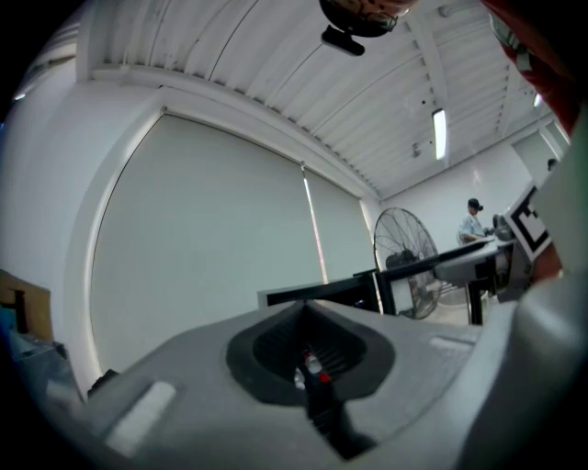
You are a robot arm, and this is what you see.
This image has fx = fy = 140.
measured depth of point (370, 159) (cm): 247
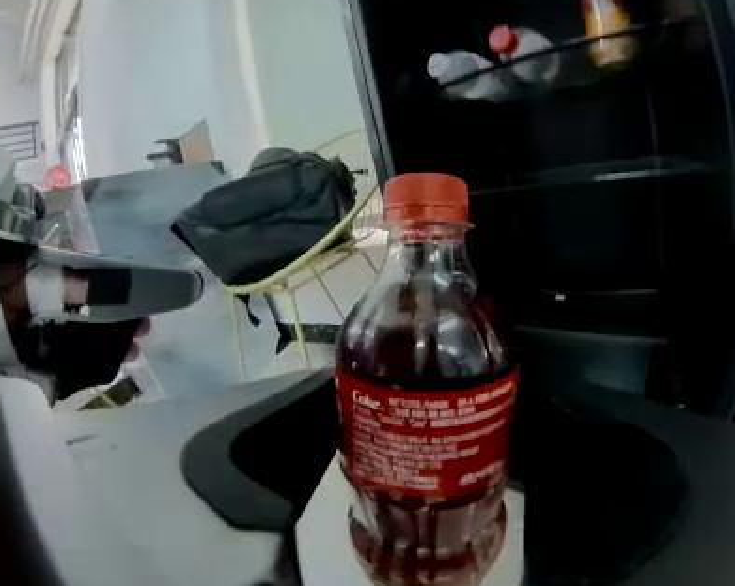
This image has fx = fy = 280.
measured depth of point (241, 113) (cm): 110
